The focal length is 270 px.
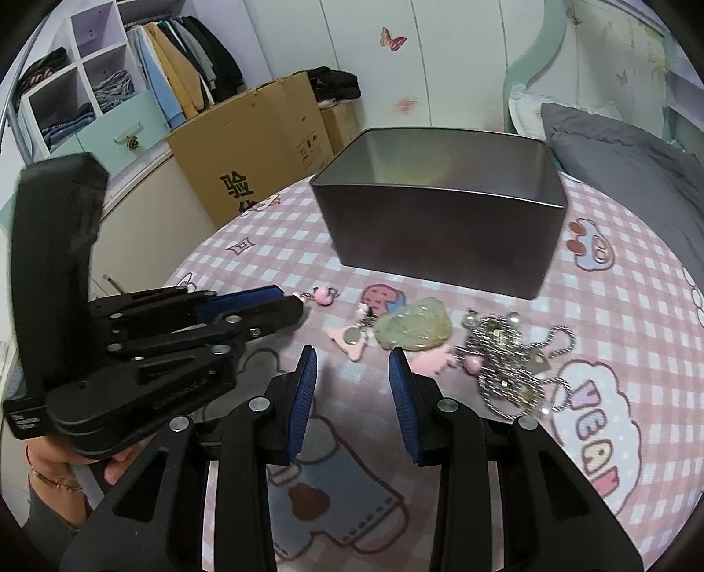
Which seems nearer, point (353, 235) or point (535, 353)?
point (535, 353)

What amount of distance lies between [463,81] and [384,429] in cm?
136.7

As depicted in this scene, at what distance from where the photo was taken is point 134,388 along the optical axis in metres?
0.064

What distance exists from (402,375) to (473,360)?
4.6 cm

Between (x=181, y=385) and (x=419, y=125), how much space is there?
1404mm

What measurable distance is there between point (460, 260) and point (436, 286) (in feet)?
0.086

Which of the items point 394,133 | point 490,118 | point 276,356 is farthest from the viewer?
point 490,118

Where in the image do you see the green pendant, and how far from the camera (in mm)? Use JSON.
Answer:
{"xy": [416, 323], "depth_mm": 146}

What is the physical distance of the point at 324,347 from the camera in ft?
0.507

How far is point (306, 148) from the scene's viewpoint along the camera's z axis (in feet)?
2.503

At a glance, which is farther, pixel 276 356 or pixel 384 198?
pixel 276 356

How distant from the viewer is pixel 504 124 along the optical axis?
999 mm

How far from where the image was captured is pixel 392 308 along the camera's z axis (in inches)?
6.37

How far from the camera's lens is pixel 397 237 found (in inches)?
5.99

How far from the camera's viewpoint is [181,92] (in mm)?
688

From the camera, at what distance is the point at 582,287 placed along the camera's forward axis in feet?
0.429

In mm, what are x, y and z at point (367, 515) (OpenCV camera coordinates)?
(7, 102, 89)

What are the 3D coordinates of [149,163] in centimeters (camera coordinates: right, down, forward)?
(-74.1, -45.3, 71.8)
